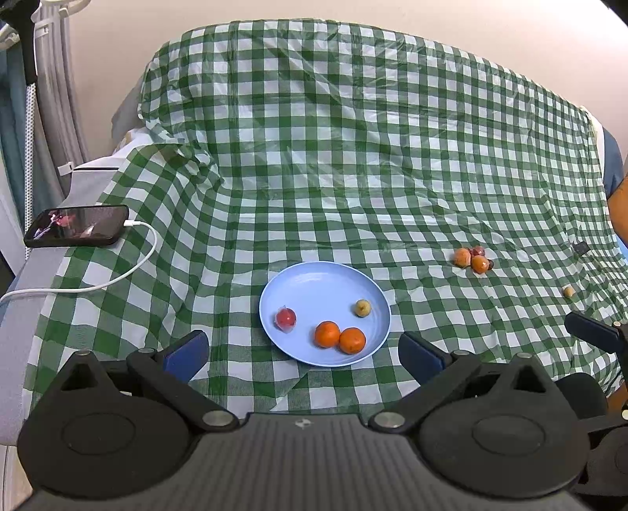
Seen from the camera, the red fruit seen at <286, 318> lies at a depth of 413 mm.
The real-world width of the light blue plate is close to 201 mm.
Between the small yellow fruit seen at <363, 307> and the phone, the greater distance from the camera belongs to the small yellow fruit.
